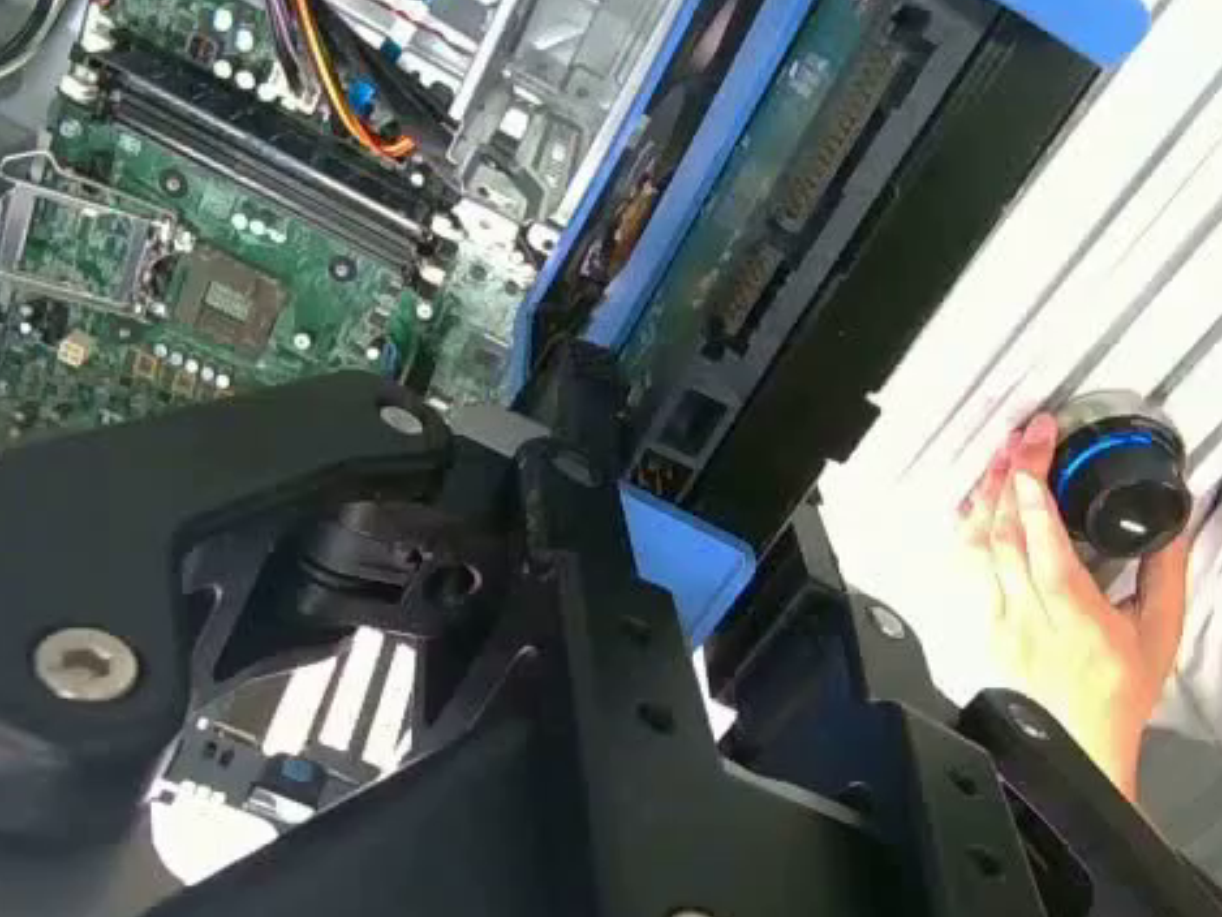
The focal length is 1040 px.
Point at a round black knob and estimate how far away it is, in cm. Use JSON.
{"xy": [1116, 472], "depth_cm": 45.0}
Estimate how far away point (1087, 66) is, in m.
0.099
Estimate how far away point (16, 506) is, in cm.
7.3
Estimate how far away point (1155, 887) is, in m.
0.096
